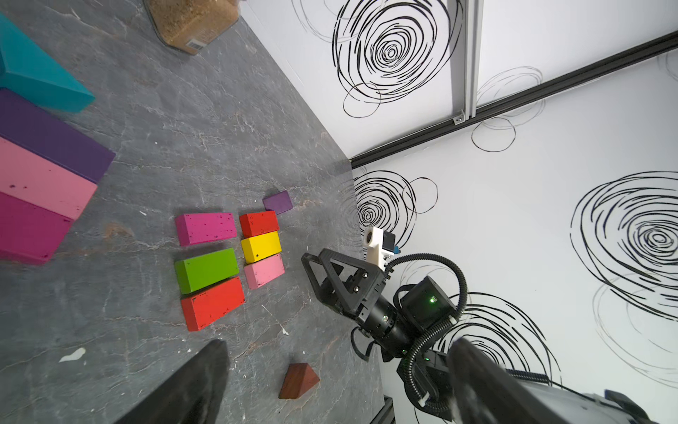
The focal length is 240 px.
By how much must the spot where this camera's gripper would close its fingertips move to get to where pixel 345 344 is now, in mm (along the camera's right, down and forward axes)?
(20, 205, 403)

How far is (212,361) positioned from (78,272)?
159 mm

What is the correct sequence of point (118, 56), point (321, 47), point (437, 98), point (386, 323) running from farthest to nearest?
point (437, 98) > point (321, 47) > point (386, 323) > point (118, 56)

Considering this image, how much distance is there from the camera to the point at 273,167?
41.6 centimetres

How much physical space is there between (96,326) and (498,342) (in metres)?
0.752

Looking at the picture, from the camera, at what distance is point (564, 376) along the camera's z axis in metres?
0.530

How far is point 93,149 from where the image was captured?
0.178 meters

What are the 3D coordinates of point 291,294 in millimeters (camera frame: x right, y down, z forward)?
(-72, 118, 376)

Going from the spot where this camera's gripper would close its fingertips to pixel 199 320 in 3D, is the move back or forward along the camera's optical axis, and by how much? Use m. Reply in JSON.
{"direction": "forward", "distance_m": 0.123}

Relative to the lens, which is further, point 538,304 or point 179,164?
point 538,304

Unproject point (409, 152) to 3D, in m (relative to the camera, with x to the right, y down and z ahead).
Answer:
(0.266, -0.210, 0.863)

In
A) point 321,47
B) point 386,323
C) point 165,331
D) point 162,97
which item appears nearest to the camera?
point 165,331

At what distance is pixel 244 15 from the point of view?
488mm

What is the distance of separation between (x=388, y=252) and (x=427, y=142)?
23.48 inches

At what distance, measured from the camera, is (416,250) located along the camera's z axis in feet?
2.453

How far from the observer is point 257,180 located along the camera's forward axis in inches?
14.48

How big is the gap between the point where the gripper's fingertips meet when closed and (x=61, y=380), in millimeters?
184

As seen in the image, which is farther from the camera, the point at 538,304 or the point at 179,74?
the point at 538,304

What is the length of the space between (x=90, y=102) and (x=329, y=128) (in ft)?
2.185

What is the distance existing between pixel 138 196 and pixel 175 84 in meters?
0.142

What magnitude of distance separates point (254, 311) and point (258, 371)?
63 millimetres

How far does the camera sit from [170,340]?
8.13 inches

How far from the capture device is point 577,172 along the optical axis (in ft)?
2.055

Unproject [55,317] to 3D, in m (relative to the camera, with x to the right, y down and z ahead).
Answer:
(-0.179, 0.061, 0.151)

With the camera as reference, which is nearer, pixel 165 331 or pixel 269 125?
pixel 165 331

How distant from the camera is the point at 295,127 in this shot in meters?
0.535

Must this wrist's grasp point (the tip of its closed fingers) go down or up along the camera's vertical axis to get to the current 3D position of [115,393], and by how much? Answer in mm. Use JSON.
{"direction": "down", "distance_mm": 68}
